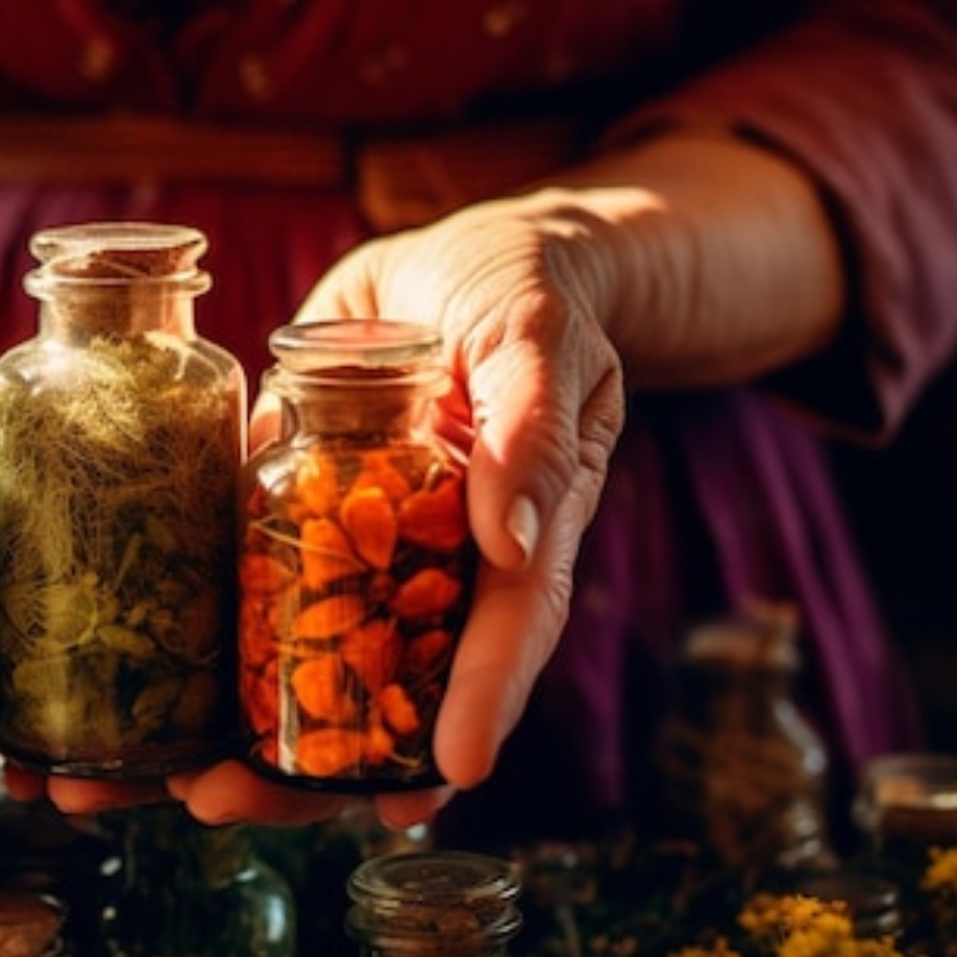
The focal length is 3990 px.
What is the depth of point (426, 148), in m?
1.07
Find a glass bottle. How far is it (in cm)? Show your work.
Pixel: (114, 511)
Opposite edges: (114, 774), (120, 223)
Span in pixels = √((120 - 114)² + (774 - 223)²) = 551 px
Physical span ≈ 11.5 cm
Distance from the camera = focal length · physical span / span in pixels = 3990 · 11.5 / 551 = 83.3 cm
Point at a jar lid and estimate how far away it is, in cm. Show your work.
Pixel: (117, 251)
Opposite edges: (35, 254), (204, 248)
Span in pixels = √((204 - 35)² + (254 - 248)²) = 169 px
Physical span ≈ 3.6 cm
Distance from the camera = focal length · physical span / span in pixels = 3990 · 3.6 / 169 = 85.0 cm
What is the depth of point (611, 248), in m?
0.94
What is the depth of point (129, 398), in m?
0.83
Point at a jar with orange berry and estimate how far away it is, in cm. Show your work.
Pixel: (351, 558)
Opposite edges: (339, 783), (364, 320)
Span in pixels = √((364 - 339)² + (783 - 320)²) = 464 px
Physical span ≈ 9.4 cm
Distance from the camera = focal length · physical span / span in pixels = 3990 · 9.4 / 464 = 80.8 cm
